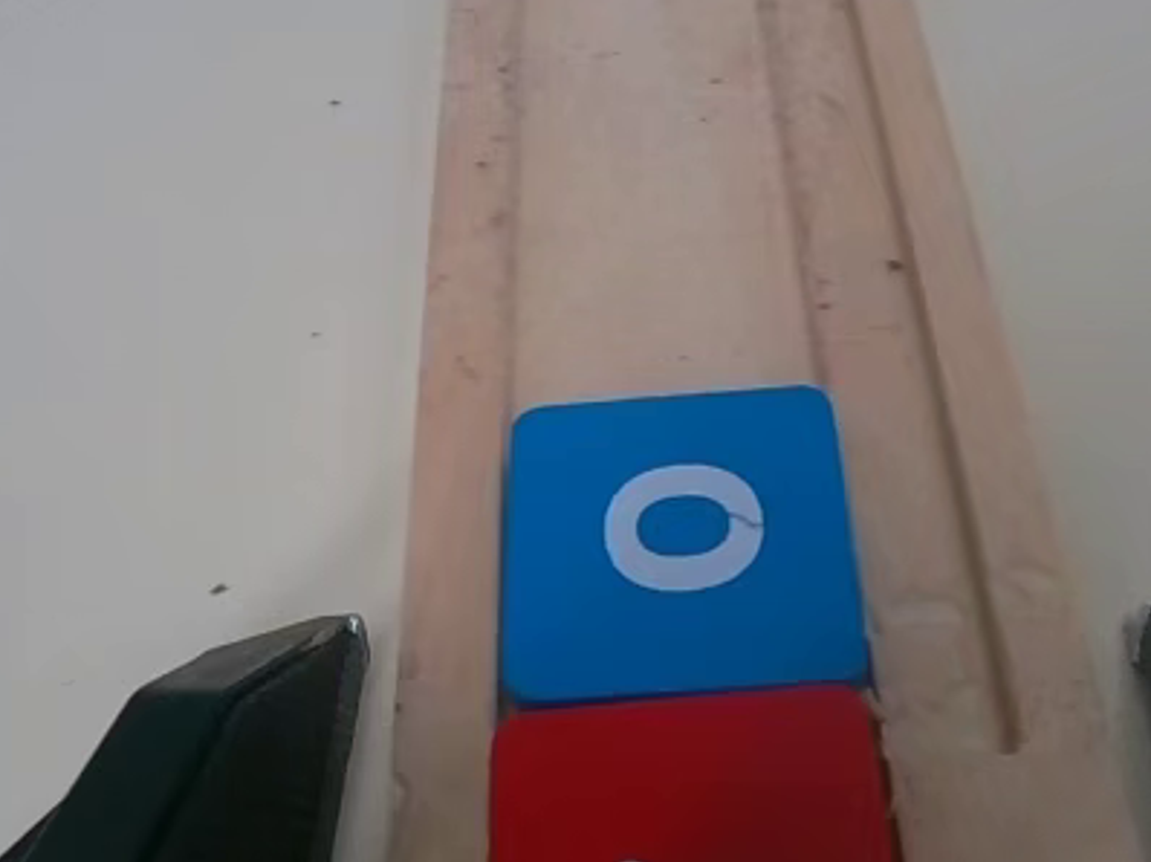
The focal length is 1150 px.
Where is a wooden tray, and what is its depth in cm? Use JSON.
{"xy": [701, 180], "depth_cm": 13.6}
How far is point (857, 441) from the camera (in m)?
0.115
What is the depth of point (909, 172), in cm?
13.4
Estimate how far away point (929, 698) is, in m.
0.100
